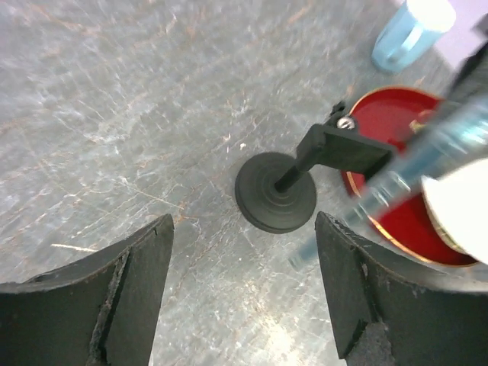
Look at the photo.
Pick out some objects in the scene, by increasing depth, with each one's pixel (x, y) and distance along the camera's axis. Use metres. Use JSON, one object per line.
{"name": "black round stand", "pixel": [273, 196], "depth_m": 0.381}
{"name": "white bowl", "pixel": [457, 203], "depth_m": 0.418}
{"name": "light blue mug", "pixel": [417, 25], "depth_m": 0.448}
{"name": "red plate", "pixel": [391, 115], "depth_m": 0.511}

